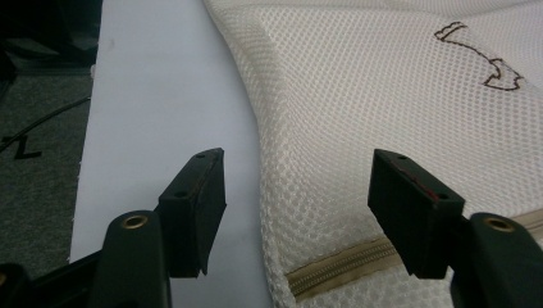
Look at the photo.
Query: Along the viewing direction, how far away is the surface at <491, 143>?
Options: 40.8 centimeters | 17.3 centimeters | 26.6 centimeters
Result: 17.3 centimeters
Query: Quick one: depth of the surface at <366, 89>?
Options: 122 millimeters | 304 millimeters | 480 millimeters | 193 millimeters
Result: 193 millimeters
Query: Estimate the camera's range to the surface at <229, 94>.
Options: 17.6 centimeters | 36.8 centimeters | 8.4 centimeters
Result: 17.6 centimeters
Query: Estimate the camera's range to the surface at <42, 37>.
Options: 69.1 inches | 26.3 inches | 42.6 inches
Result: 42.6 inches
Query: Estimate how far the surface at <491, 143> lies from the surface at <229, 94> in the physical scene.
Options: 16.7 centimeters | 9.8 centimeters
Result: 16.7 centimeters
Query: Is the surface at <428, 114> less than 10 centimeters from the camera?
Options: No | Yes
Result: No
